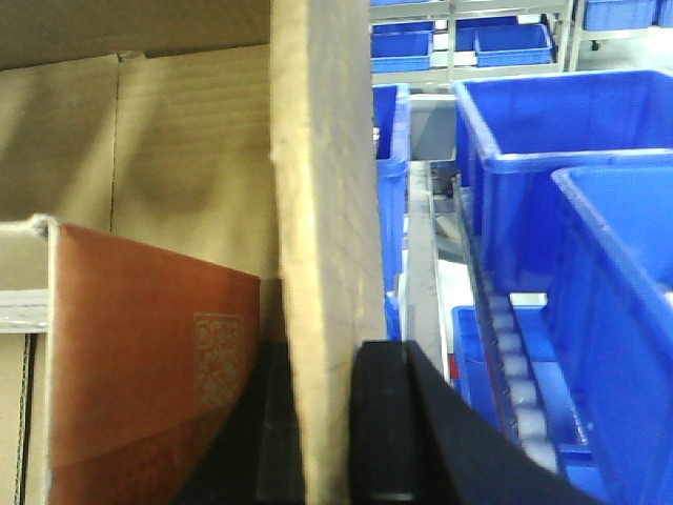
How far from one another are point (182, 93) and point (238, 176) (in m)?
0.06

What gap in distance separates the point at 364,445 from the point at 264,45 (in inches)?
10.86

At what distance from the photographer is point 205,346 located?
14.9cm

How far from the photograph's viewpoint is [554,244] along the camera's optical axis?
0.58m

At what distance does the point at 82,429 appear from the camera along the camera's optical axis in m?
0.10

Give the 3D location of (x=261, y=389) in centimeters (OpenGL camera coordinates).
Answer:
(-1.3, -2.7, -9.3)

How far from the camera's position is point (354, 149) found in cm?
13.0

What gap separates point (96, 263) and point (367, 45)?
136 millimetres

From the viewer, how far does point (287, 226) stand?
0.254 ft

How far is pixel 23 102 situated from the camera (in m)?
0.33

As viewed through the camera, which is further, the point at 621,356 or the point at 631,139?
the point at 631,139

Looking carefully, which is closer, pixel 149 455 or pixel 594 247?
pixel 149 455

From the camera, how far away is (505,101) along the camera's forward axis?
935 mm

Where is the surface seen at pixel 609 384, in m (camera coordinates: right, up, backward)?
(0.212, -0.116, -0.413)

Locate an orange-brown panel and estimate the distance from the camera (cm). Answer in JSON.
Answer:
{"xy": [159, 359], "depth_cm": 12.4}

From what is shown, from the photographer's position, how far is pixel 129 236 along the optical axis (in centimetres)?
29.9

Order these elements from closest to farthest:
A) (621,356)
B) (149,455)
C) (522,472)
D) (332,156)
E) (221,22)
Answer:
(522,472)
(332,156)
(149,455)
(221,22)
(621,356)

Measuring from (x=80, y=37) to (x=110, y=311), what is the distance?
0.25m
